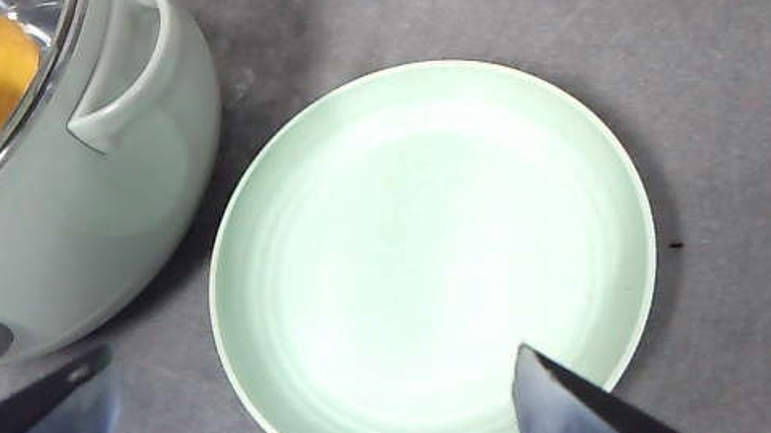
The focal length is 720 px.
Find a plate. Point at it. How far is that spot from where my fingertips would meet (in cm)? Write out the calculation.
Where the fingertips would meet: at (316, 363), depth ≈ 13.4 cm
Plate: at (444, 214), depth ≈ 34.6 cm
Forward = object depth - fingertip depth = 34.6 - 13.4 = 21.2 cm
Right of the fingertips ≈ 6.1 cm
Down from the fingertips ≈ -3.1 cm
Distance = √(forward² + right² + down²) = √(21.2² + 6.1² + (-3.1)²) = 22.3 cm
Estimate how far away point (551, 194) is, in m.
0.327
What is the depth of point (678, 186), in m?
0.314
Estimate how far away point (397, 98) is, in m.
0.364
